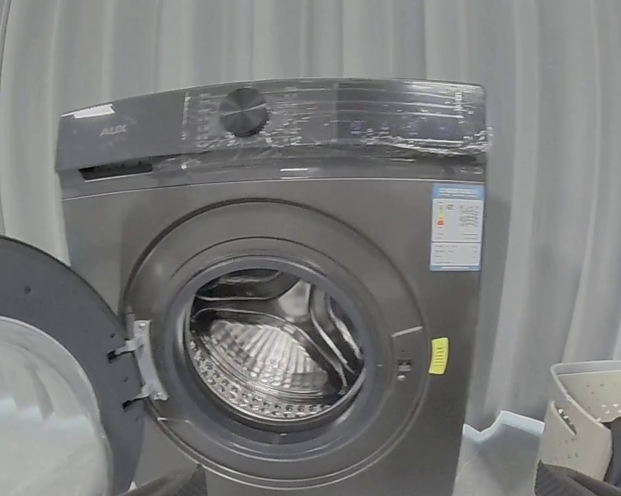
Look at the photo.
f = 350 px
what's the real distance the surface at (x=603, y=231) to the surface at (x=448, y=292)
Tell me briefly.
~73.6 centimetres

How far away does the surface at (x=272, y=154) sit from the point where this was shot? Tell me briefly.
Around 43.8 centimetres.

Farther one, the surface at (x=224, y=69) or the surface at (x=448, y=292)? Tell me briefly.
The surface at (x=224, y=69), I'd say.

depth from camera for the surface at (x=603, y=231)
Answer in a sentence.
It's 79.6 centimetres away.

